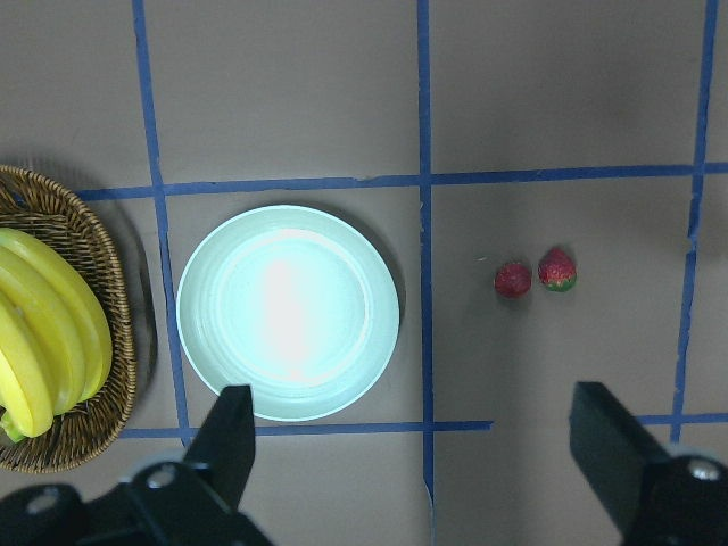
Query: Could a parallel gripper set to 83 mm close around the strawberry at (557, 270)? Answer in JSON.
Result: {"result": true}
Query: Please tell me the depth of the strawberry at (557, 270) as seen from the camera. (in mm) Answer in JSON.
Result: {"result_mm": 455}
